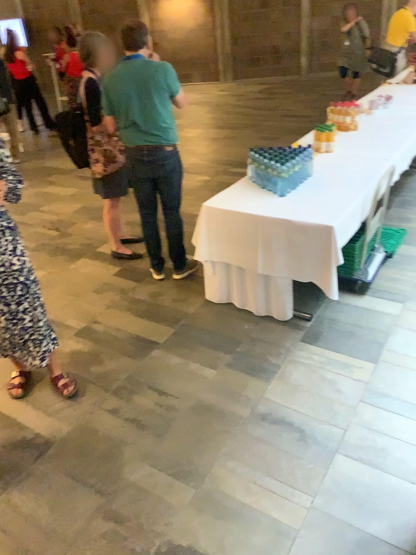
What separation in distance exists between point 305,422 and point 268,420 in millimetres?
180

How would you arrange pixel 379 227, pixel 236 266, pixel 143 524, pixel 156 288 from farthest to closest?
pixel 379 227 → pixel 156 288 → pixel 236 266 → pixel 143 524

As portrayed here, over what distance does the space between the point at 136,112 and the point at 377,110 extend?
107 inches

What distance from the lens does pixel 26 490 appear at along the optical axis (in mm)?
2074

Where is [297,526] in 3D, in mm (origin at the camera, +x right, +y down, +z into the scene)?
(354, 1006, 1818)

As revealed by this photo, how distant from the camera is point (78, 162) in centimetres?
336

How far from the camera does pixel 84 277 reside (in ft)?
12.1

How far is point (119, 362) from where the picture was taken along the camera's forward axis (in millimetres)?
2787

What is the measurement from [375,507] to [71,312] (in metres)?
2.28

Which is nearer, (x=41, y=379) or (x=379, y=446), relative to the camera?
(x=379, y=446)

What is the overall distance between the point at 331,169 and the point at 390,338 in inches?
48.9

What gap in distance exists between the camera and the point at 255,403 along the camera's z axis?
7.89ft

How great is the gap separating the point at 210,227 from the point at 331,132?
1.76m

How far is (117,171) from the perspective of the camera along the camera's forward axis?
3.32 m

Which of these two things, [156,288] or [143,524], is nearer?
[143,524]

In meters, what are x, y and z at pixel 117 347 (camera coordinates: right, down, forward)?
(-0.57, 0.48, 2.91)

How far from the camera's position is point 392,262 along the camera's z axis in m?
3.59

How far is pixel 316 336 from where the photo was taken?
2832 millimetres

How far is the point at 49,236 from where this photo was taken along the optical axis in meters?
4.45

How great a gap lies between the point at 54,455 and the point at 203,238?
1484 millimetres

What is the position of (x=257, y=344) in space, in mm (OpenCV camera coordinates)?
(309, 446, 2809)

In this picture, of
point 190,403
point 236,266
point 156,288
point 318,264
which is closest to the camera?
point 190,403

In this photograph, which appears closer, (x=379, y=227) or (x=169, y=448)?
(x=169, y=448)
